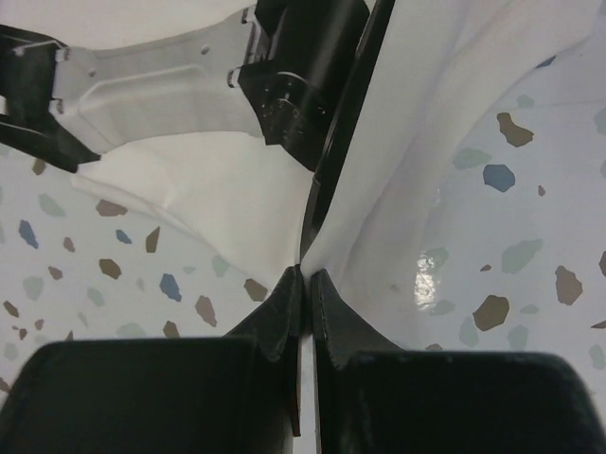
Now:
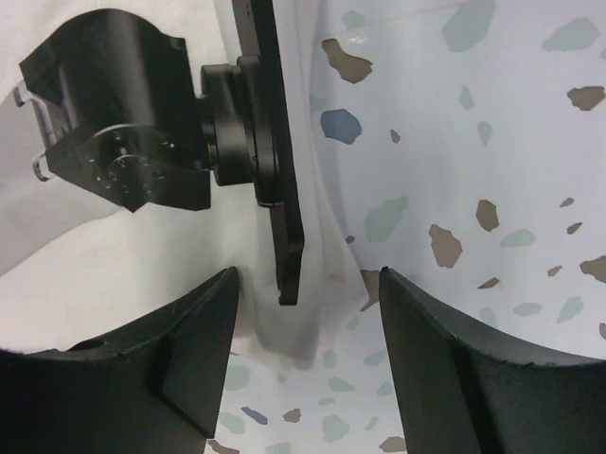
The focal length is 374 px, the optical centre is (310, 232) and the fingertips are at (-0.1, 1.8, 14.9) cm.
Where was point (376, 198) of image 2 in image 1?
[515, 237]
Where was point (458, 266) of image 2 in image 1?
[576, 304]
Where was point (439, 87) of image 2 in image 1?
[586, 158]
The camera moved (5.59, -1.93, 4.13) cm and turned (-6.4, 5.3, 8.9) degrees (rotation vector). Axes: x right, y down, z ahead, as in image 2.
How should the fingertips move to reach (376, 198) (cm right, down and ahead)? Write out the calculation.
In image 1: (515, 237)
Lens distortion: small
Without the rotation = (515, 237) rotated by (6.4, -5.3, -8.9) degrees = (469, 168)
Disparity in x = 469 - 376 = 93 px
Pixels from centre = 469 - 310 = 159 px
Depth = (focal length * move right - pixels from centre * move ahead) / disparity = (374 * 5.59 - 159 * 4.13) / 93 = (2090.66 - 656.67) / 93 = 1433.99 / 93 = 15.4 cm
Right of the camera = (x - centre x) * depth / focal length = (376 - 310) * 15.4 / 374 = 2.7 cm
Down from the camera = (y - centre y) * depth / focal length = (198 - 232) * 15.4 / 374 = -1.4 cm
From the fingertips = (right, down, depth) - fingertips = (2.7, -1.4, 15.4) - (-0.1, 1.8, 14.9) = (2.8, -3.2, 0.5) cm
If I closed now, would that point be between the fingertips? no
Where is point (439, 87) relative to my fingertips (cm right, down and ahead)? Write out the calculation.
In image 1: (586, 158)
Lens distortion: small
Without the rotation = (586, 158) rotated by (6.4, -5.3, -8.9) degrees = (527, 81)
Disparity in x = 527 - 439 = 88 px
Pixels from centre = 527 - 310 = 217 px
Depth = (focal length * move right - pixels from centre * move ahead) / disparity = (374 * 5.59 - 217 * 4.13) / 88 = (2090.66 - 896.21) / 88 = 1194.45 / 88 = 13.6 cm
Right of the camera = (x - centre x) * depth / focal length = (439 - 310) * 13.6 / 374 = 4.7 cm
Down from the camera = (y - centre y) * depth / focal length = (87 - 232) * 13.6 / 374 = -5.3 cm
From the fingertips = (right, down, depth) - fingertips = (4.7, -5.3, 13.6) - (-0.1, 1.8, 14.9) = (4.8, -7.1, -1.3) cm
If I closed now, would that point be between the fingertips? no
